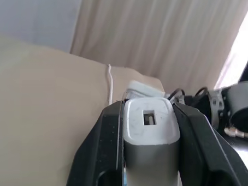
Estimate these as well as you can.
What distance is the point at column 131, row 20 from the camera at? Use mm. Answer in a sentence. The z-distance from the camera to the point at column 131, row 20 is 1448mm.
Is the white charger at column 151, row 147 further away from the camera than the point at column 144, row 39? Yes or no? No
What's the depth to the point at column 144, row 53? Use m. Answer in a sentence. The point at column 144, row 53 lies at roughly 1.505m from the camera.
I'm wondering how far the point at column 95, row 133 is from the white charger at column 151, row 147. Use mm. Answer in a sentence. Measured in 3D, the distance from the white charger at column 151, row 147 to the point at column 95, row 133 is 20mm.
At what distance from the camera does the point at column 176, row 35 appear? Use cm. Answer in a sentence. From the lens, the point at column 176, row 35 is about 143.6cm away.
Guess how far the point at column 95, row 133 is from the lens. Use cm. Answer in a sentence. The point at column 95, row 133 sits 7.2cm from the camera.
